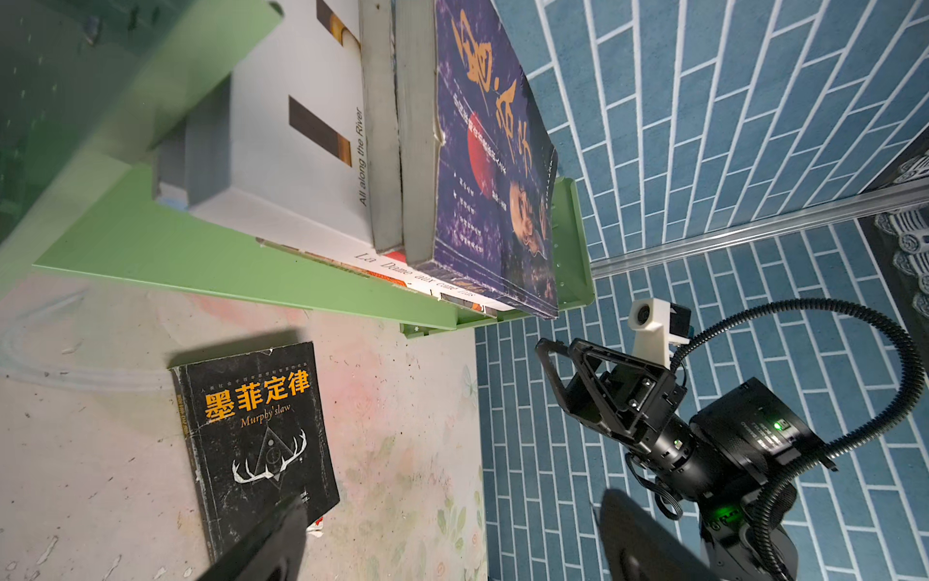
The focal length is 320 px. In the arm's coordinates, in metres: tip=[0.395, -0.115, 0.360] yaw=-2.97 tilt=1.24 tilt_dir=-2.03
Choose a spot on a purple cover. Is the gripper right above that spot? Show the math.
Purple cover: pixel (483, 175)
Where the gripper would land: (61, 484)
Offset right in the image ≈ 0.028 m
Offset up in the image ≈ 0.138 m
Image right, in the arm's axes = (cos(yaw), sin(yaw)) = (cos(-2.97), sin(-2.97)) = (-0.985, -0.171)
Image up, in the arm's axes = (-sin(yaw), cos(yaw)) = (0.171, -0.985)
Move = offset right × image right + offset up × image up = 0.028 × (-0.985, -0.171) + 0.138 × (0.171, -0.985) = (-0.004, -0.141) m
Goal = tip + move = (0.395, -0.115) + (-0.004, -0.141) = (0.391, -0.256) m
Distance to move = √((-0.004)² + (-0.141)²) = 0.141 m
Lined up (within 0.02 m)? 0.141 ≥ 0.02, so no
